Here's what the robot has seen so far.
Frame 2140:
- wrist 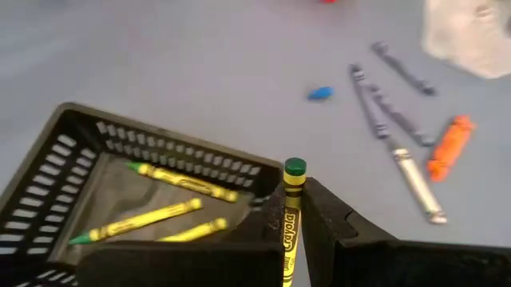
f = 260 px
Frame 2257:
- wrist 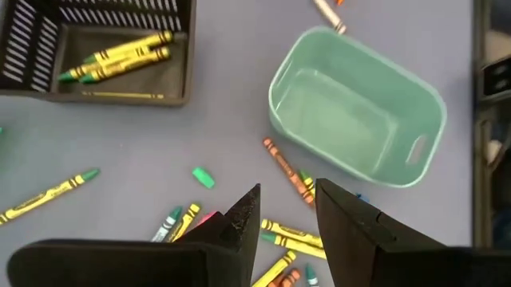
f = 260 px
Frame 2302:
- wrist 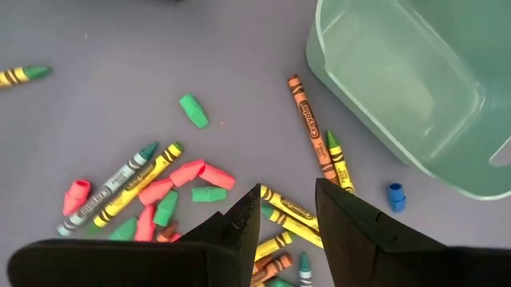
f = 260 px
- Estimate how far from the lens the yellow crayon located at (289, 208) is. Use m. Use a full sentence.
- The yellow crayon located at (289, 208) lies at roughly 0.190 m from the camera.
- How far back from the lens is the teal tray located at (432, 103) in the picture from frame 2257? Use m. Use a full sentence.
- The depth of the teal tray located at (432, 103) in the picture from frame 2257 is 0.243 m.
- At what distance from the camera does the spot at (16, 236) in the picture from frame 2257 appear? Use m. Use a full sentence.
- Judging by eye, the spot at (16, 236) in the picture from frame 2257 is 0.231 m from the camera.
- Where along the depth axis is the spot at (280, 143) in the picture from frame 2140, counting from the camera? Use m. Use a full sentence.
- Along the camera's viewing axis, the spot at (280, 143) in the picture from frame 2140 is 0.243 m out.
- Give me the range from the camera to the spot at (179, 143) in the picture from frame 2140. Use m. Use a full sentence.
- The spot at (179, 143) in the picture from frame 2140 is at a depth of 0.176 m.
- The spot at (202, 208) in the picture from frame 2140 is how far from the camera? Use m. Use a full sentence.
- The spot at (202, 208) in the picture from frame 2140 lies at roughly 0.208 m from the camera.
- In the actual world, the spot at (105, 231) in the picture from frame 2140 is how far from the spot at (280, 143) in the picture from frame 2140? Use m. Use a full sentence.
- The segment joining the spot at (105, 231) in the picture from frame 2140 and the spot at (280, 143) in the picture from frame 2140 has a length of 0.157 m.
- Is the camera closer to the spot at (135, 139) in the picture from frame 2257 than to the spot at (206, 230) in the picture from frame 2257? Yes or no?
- no
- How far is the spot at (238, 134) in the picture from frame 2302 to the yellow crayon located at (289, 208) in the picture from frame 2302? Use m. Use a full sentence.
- The 3D distance between the spot at (238, 134) in the picture from frame 2302 and the yellow crayon located at (289, 208) in the picture from frame 2302 comes to 0.067 m.
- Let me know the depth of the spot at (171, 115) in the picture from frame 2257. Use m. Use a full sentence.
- The distance between the lens and the spot at (171, 115) in the picture from frame 2257 is 0.268 m.
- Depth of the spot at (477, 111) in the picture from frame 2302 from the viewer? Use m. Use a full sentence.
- In camera coordinates, the spot at (477, 111) in the picture from frame 2302 has a depth of 0.194 m.
